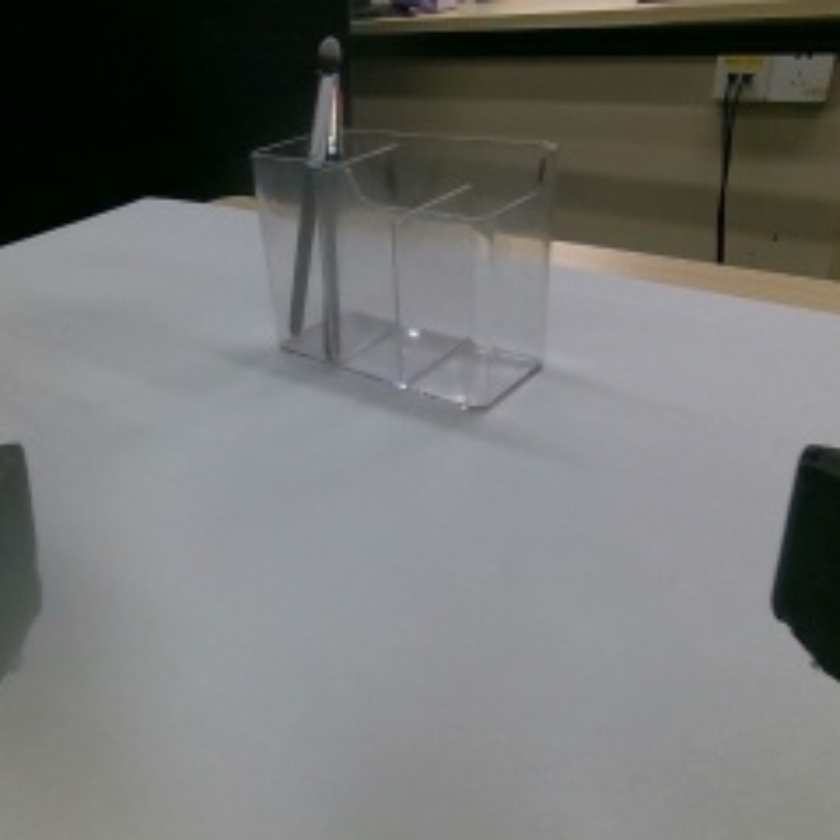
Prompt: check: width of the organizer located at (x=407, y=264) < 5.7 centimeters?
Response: No

